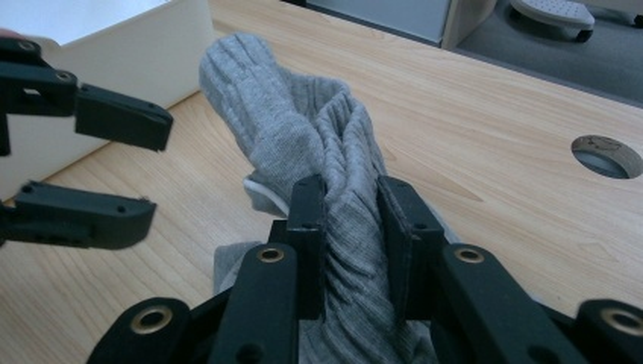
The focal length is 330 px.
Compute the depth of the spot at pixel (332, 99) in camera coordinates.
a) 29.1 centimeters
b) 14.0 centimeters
b
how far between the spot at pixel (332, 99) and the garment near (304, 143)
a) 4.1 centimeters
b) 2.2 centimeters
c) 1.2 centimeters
a
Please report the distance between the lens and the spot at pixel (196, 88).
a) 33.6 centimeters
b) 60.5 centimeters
a
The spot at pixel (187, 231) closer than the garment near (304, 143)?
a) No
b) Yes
a
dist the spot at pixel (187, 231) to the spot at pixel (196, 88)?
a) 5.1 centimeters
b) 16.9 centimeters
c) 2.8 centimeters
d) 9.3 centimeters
b
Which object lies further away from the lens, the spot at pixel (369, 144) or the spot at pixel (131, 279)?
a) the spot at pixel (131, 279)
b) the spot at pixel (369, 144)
a
